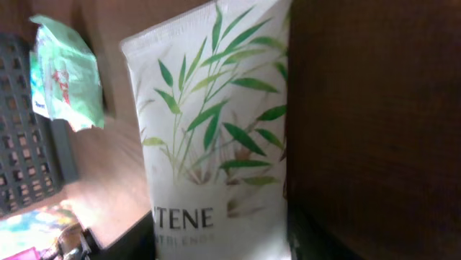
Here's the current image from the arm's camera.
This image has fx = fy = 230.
Input: Using a camera frame where z increases straight out from the lens, is the z value of the teal packet @ 65,75 smaller than that of the Pantene tube?
Output: no
Input: If the camera faces along -z, as in OpenGL, which would have the smaller z coordinate, the teal packet @ 65,75 or the Pantene tube?
Output: the teal packet
Input: Should a gripper that must stay clear of the teal packet @ 65,75 avoid moving right from the Pantene tube, as seen by the camera?
Output: no
Input: To bring the teal packet @ 65,75 within the gripper's grasp, should the gripper travel toward the camera image's right side?
Output: no
